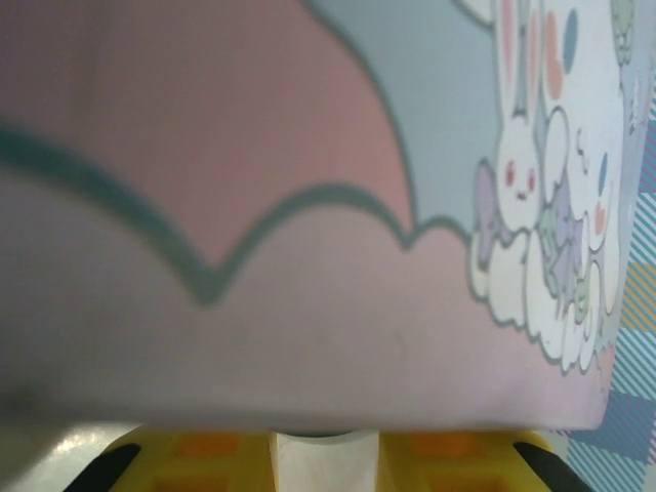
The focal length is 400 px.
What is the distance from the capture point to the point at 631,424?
0.53 metres

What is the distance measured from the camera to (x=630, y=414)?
0.53 m

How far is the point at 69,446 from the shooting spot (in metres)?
0.09

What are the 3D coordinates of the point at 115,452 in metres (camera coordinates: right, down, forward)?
(-0.031, 0.031, 0.060)

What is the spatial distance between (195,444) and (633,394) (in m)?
0.65

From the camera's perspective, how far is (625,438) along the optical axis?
0.54m

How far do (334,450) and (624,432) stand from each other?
0.56m

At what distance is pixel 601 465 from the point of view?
0.56 meters

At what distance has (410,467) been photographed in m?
0.06

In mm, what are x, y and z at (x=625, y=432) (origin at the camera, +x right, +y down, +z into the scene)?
(409, 249, 536)

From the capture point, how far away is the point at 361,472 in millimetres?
202

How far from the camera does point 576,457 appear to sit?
575 mm

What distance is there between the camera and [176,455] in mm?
60

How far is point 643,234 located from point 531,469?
23.22 inches

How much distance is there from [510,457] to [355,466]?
0.16 metres

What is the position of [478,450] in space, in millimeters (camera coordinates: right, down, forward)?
(24, 32, 62)

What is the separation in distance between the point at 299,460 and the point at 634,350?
0.56 m
